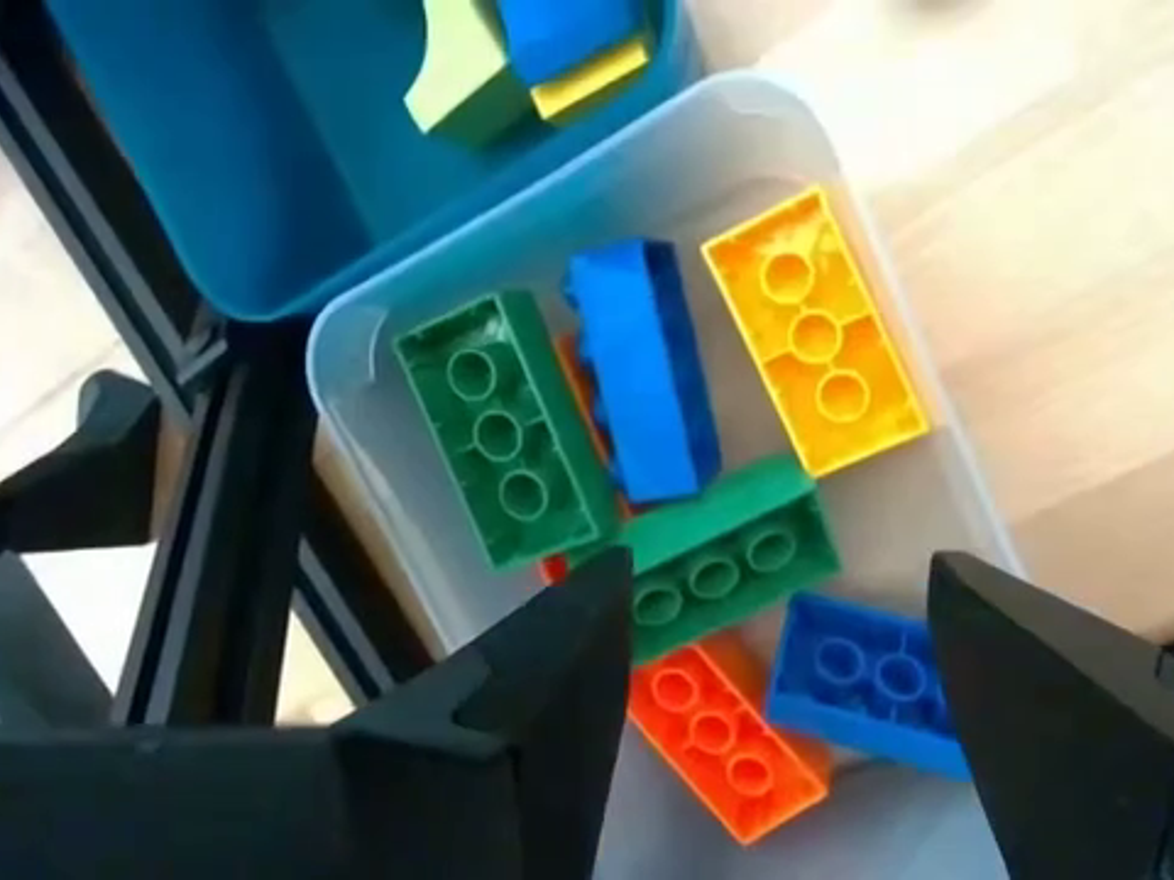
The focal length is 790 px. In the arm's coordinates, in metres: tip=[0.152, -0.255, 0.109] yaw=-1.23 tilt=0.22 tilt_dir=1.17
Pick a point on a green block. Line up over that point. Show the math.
Green block: pixel (478, 363)
Spot straight below the gripper: (789, 456)
Error right in the picture ~ -0.077 m
Error up in the picture ~ 0.022 m
Picture right, in the arm's axes = (cos(yaw), sin(yaw)) = (cos(-1.23), sin(-1.23)) = (0.334, -0.942)
Picture up, in the arm's axes = (-sin(yaw), cos(yaw)) = (0.942, 0.334)
Move = error right * picture right + error up * picture up = -0.077 * (0.334, -0.942) + 0.022 * (0.942, 0.334) = (-0.005, 0.080) m
New position = tip + move = (0.152, -0.255) + (-0.005, 0.080) = (0.147, -0.175) m
Distance to move = sqrt((-0.005)**2 + 0.080**2) = 0.080 m
Already lined up (within 0.02 m)? 0.080 >= 0.02, so no
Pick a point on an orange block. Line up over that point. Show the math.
Orange block: pixel (783, 265)
Spot straight below the gripper: (789, 456)
Error right in the picture ~ -0.002 m
Error up in the picture ~ 0.045 m
Picture right, in the arm's axes = (cos(yaw), sin(yaw)) = (cos(-1.23), sin(-1.23)) = (0.334, -0.942)
Picture up, in the arm's axes = (-sin(yaw), cos(yaw)) = (0.942, 0.334)
Move = error right * picture right + error up * picture up = -0.002 * (0.334, -0.942) + 0.045 * (0.942, 0.334) = (0.042, 0.017) m
New position = tip + move = (0.152, -0.255) + (0.042, 0.017) = (0.194, -0.238) m
Distance to move = sqrt(0.042**2 + 0.017**2) = 0.045 m
Already lined up (within 0.02 m)? 0.045 >= 0.02, so no
